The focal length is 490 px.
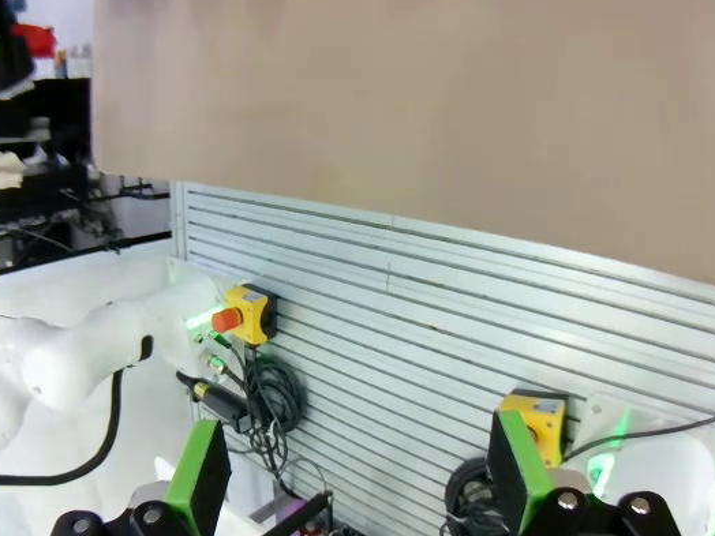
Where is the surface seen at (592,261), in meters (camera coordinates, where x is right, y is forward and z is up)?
(0.255, 0.497, 0.009)

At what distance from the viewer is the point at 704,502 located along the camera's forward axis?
1.354 feet

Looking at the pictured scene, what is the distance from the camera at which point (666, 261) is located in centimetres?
33.2

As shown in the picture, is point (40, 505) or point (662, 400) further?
point (40, 505)

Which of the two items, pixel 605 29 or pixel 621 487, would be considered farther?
pixel 621 487

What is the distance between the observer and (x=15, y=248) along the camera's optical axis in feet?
9.17

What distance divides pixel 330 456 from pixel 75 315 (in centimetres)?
66.6

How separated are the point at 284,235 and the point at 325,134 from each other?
0.29 m

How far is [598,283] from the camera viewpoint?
0.50 meters

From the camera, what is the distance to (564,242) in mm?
381

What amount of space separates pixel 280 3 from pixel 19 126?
1.53 metres

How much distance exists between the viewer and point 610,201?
35.1 cm

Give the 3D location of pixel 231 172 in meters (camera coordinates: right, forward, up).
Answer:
(-0.160, 0.609, 0.122)

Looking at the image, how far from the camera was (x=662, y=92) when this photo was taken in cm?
30.5

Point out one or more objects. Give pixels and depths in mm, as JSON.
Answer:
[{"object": "slatted panel", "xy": [487, 344], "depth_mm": 599}]

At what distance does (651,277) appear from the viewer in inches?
18.08

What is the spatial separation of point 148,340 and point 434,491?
0.53 meters

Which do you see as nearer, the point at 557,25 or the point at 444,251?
the point at 557,25
